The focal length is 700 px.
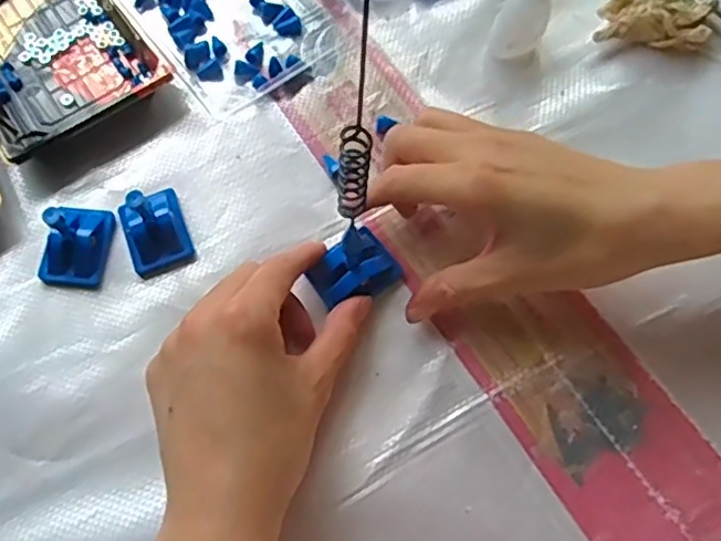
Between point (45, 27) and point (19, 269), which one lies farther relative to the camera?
point (45, 27)

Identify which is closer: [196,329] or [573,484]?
[196,329]

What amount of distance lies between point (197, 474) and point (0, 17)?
0.342 meters

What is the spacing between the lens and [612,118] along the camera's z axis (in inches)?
16.45

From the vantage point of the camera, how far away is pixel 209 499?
0.289 m

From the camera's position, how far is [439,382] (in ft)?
1.178

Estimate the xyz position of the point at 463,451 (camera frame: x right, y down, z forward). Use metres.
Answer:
(0.048, 0.085, 0.348)

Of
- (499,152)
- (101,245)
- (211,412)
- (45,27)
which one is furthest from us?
(45,27)

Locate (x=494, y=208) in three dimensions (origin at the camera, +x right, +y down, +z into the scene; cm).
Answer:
(5.9, -2.9, 31.8)

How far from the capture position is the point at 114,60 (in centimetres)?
42.7

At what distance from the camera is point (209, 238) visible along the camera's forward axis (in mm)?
387

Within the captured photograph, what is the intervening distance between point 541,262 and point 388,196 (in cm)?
7.9

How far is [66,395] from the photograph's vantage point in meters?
0.352

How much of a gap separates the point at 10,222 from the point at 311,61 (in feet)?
0.672

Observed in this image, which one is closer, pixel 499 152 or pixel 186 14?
pixel 499 152

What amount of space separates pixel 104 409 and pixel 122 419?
0.42 inches

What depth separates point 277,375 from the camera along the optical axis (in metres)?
0.307

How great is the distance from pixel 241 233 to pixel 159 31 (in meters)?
0.159

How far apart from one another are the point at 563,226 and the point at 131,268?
22.6 cm

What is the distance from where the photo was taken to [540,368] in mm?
363

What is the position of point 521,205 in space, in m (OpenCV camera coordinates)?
(0.071, -0.030, 0.316)

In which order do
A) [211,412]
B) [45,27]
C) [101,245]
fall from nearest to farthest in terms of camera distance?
[211,412]
[101,245]
[45,27]

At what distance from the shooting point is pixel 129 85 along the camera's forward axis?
42.0cm
